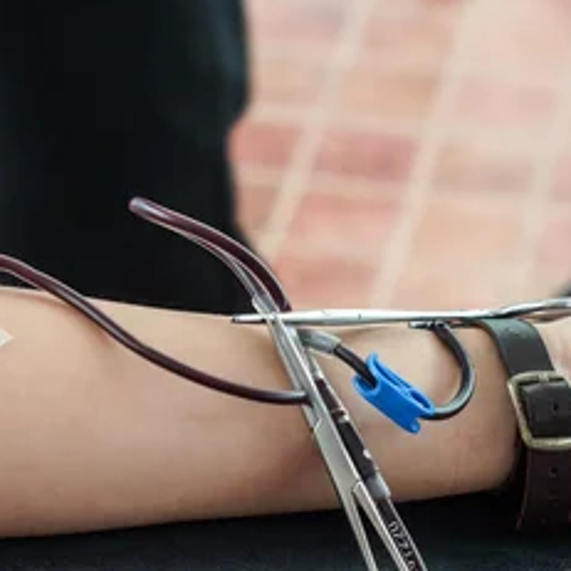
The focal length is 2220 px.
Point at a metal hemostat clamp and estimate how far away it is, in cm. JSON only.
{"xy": [431, 317], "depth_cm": 64.3}
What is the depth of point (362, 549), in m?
0.60
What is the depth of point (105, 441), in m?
0.62
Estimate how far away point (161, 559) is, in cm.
60.1
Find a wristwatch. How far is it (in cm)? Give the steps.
Location: (540, 428)
Edge pixels: (522, 322), (552, 532)
Size in the image = √((552 − 522)² + (532 − 322)²) = 212 px
Real size ≈ 6.0 cm
Depth = focal length × real size / size in the image = 2220 × 6.0 / 212 = 62.8 cm
